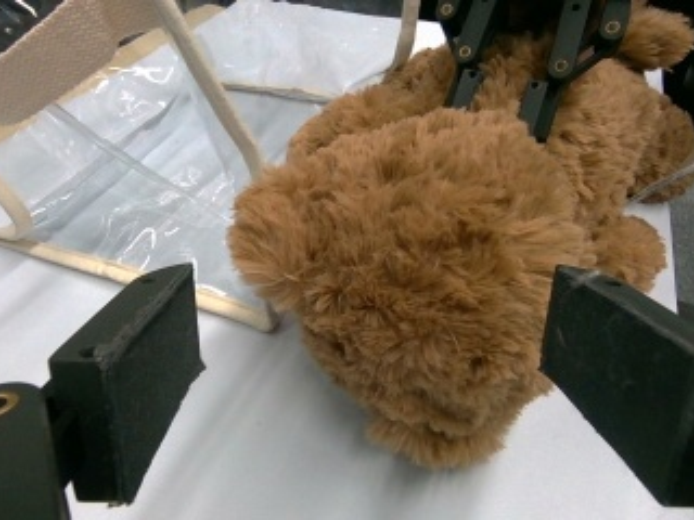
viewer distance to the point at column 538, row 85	8 inches
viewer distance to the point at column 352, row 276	6 inches
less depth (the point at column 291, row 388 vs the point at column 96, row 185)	The point at column 291, row 388
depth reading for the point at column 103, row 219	12 inches
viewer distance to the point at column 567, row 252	6 inches
